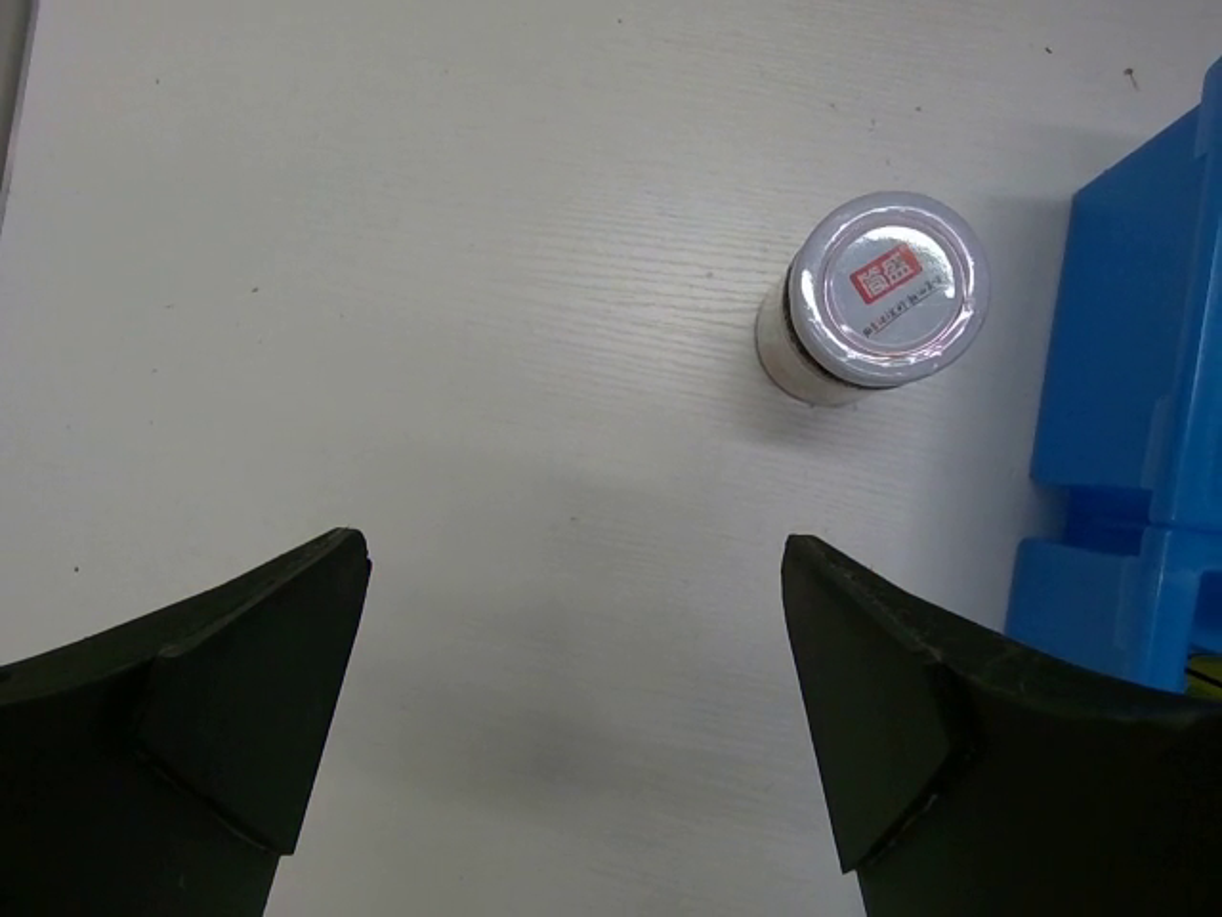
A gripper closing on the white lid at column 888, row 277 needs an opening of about 6 cm.
